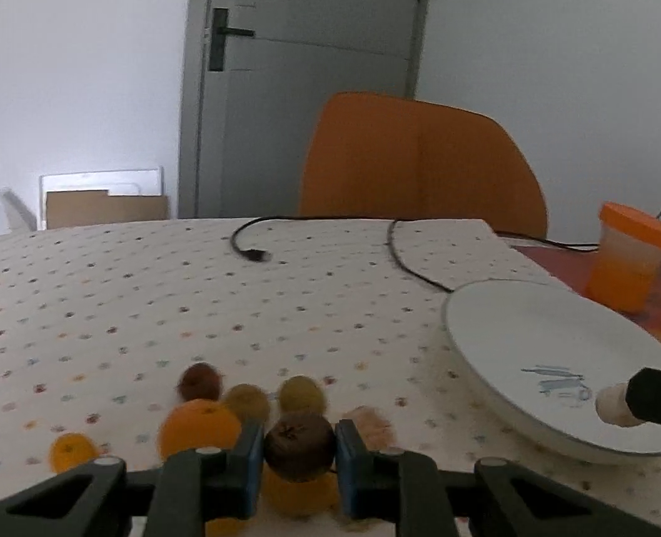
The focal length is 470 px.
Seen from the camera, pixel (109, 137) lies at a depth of 147.6 centimetres.
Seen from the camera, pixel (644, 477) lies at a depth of 22.4 centimetres.
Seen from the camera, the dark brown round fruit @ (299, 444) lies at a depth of 12.8 centimetres.
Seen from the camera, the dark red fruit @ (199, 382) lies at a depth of 23.7 centimetres.
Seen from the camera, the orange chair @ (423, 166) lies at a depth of 81.2 centimetres.
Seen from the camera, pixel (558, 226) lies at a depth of 112.2 centimetres.
